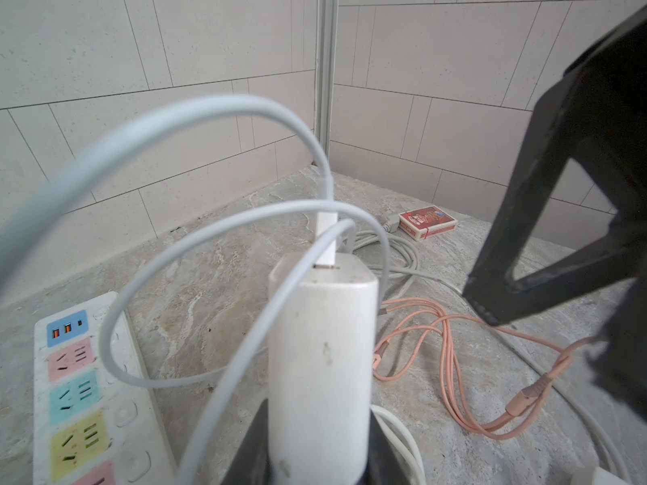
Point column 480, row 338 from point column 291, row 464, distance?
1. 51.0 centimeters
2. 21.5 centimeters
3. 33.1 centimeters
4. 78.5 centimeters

3

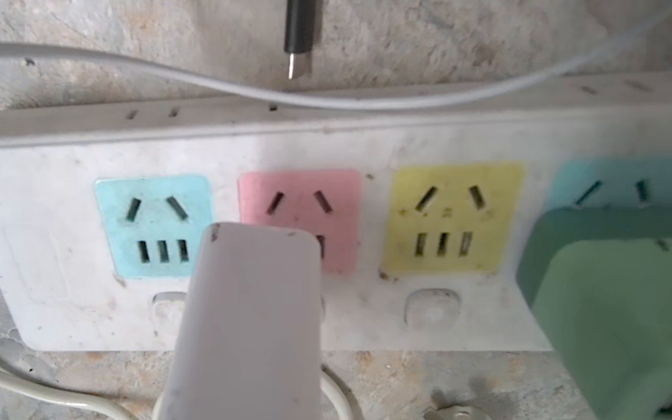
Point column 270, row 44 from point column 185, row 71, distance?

2.8 centimeters.

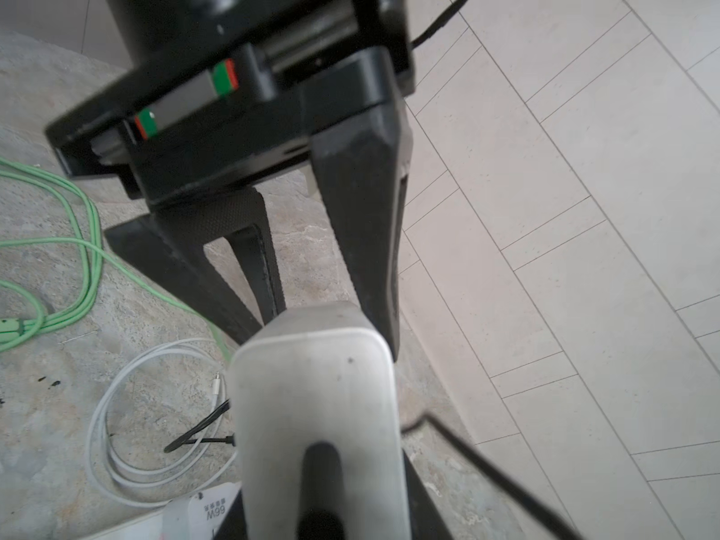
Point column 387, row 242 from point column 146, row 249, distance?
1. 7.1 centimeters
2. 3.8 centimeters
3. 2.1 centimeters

1

